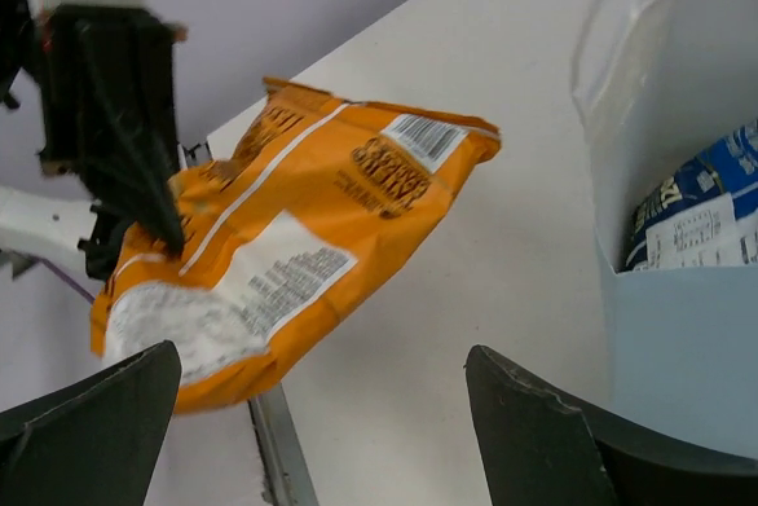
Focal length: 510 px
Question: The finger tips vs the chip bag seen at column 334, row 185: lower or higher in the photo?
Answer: Lower.

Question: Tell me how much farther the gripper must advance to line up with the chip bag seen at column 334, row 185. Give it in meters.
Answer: 0.145 m.

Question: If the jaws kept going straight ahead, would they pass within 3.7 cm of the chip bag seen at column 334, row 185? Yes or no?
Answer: No.

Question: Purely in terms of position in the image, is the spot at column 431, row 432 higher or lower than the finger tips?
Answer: Lower.

